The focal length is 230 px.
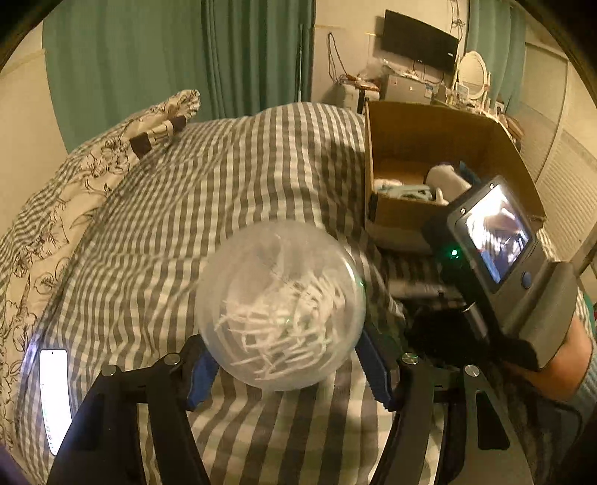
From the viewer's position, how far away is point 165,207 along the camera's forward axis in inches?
11.82

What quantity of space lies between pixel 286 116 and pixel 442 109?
0.767 feet

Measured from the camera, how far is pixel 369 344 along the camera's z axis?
3.13 inches

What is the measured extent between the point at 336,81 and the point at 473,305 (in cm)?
206.6

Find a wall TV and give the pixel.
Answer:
(420,41)

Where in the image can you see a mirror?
(474,71)

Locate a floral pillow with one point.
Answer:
(75, 194)

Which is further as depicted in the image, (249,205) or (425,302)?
(249,205)

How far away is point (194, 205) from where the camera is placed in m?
0.284

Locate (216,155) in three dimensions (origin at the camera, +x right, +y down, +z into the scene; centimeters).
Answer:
(-11.5, -15.8, 32.7)

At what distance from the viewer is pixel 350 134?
0.335m

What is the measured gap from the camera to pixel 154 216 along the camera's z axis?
0.974 ft

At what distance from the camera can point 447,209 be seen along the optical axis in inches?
4.25

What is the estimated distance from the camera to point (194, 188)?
0.962ft

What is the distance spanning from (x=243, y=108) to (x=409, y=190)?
2.079 m

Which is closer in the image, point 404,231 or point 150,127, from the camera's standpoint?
point 404,231

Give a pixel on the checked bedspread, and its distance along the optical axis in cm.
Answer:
[231, 164], 29.5 cm

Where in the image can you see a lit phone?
[56, 396]

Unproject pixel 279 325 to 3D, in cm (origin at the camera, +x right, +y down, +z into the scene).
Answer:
(-0.3, 2.4, 7.6)

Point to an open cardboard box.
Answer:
[429, 149]

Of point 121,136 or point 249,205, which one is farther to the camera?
point 121,136

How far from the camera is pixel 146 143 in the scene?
1.048 ft

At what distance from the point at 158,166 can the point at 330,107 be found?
359 mm
